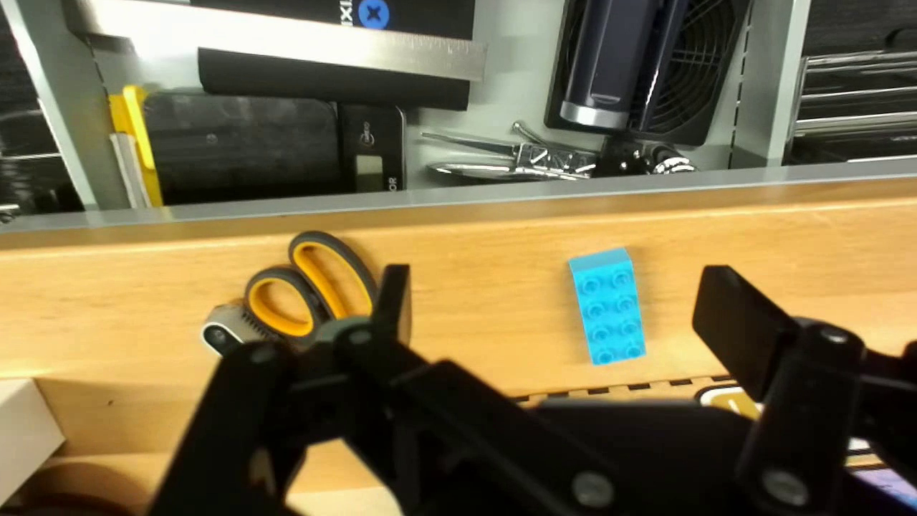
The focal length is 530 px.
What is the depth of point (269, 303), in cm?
33.4
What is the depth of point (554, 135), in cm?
43.4
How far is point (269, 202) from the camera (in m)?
0.374
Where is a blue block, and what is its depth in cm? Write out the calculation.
Position in the image: (607, 306)
Opposite edges: (580, 313), (639, 300)
Size in pixels = sqrt((639 - 580)^2 + (313 - 300)^2) = 60 px
Real size ≈ 3.5 cm
Distance from the camera = focal length * real size / size in pixels = 530 * 3.5 / 60 = 30.9 cm
